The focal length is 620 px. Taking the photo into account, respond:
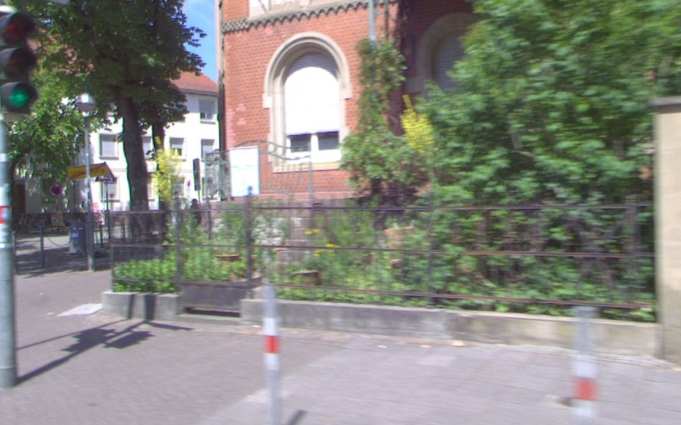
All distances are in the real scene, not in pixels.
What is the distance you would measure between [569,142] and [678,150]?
935 millimetres

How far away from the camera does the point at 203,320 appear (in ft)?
23.8

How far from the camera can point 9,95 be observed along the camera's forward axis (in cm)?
508

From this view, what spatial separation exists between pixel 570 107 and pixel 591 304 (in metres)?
1.80

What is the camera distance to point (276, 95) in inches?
538

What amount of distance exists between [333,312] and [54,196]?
147 ft

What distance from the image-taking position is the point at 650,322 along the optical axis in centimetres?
517

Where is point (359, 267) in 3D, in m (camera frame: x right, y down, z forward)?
(0.25, 0.69, 8.00)

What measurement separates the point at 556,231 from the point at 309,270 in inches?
124

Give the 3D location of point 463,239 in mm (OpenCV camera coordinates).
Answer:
(1258, 267, 6267)

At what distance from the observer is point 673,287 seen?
492 cm

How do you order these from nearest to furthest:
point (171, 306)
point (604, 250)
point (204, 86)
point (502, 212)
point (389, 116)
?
1. point (604, 250)
2. point (502, 212)
3. point (171, 306)
4. point (389, 116)
5. point (204, 86)

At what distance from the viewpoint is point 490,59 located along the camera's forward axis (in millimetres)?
5712

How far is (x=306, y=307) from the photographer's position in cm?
659

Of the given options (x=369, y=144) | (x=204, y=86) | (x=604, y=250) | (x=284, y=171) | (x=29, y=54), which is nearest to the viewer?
(x=29, y=54)

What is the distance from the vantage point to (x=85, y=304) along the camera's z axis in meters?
9.11

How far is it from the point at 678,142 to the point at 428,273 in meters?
2.56

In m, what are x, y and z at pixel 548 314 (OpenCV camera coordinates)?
(1.90, 0.90, 5.61)

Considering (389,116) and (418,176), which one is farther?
(389,116)

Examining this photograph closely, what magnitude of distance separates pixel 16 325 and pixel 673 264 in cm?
549

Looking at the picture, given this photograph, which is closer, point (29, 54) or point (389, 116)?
point (29, 54)

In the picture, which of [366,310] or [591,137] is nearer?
[591,137]

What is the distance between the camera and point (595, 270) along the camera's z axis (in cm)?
551
